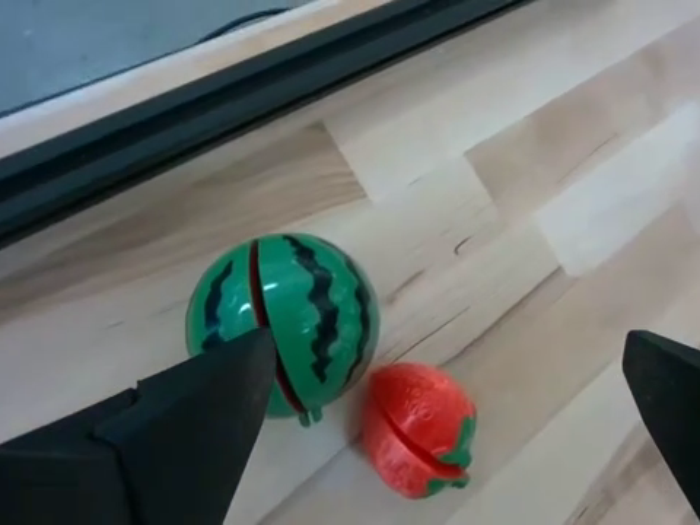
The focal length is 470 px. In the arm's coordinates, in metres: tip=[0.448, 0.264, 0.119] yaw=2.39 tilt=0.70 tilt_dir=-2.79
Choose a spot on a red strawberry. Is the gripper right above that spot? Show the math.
Red strawberry: at (417, 428)
Where the gripper would land: (374, 364)
Offset right in the image ≈ 0.016 m
Offset up in the image ≈ -0.022 m
Image right, in the arm's axes = (cos(yaw), sin(yaw)) = (cos(2.39), sin(2.39)) = (-0.731, 0.683)
Image up, in the arm's axes = (-sin(yaw), cos(yaw)) = (-0.683, -0.731)
Move = offset right * image right + offset up * image up = 0.016 * (-0.731, 0.683) + (-0.022) * (-0.683, -0.731) = (0.003, 0.027) m
Target = tip + move = (0.448, 0.264) + (0.003, 0.027) = (0.451, 0.291) m
Distance to move = sqrt(0.003^2 + 0.027^2) = 0.027 m
Lined up (within 0.02 m)? 0.027 >= 0.02, so no
